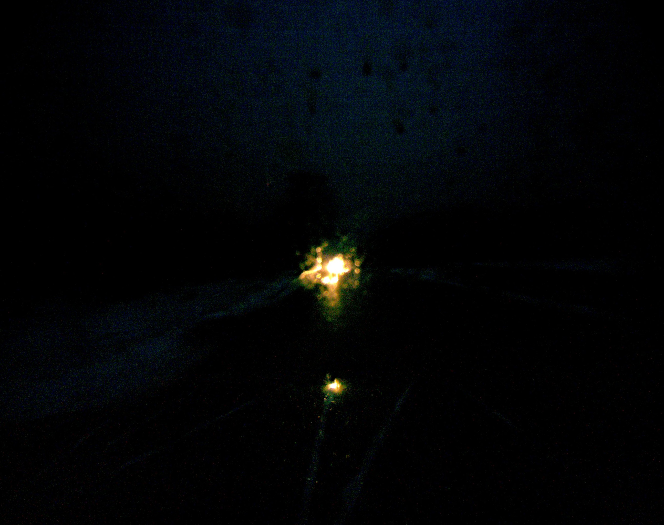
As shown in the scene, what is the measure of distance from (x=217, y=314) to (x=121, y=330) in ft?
9.36

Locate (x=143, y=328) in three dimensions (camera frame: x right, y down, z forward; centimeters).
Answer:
(-639, 213, 787)

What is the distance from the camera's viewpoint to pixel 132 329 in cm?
781

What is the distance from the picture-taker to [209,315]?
8586 mm

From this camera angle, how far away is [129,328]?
7.91 metres

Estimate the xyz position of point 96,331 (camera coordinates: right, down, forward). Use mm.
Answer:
(-7944, 2214, 7823)

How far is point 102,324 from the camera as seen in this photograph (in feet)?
28.8

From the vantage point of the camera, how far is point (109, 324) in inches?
344

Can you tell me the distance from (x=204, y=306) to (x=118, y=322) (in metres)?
3.06

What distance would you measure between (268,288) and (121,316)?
7.96 m

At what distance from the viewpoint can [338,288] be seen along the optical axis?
14.2 metres

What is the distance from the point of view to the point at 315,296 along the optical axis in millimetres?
11119

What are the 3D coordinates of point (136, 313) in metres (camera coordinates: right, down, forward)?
(-9.03, 2.24, 10.71)

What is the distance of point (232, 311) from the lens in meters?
9.11

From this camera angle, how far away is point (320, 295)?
38.2 ft

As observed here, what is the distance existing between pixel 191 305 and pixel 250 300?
2.98 m
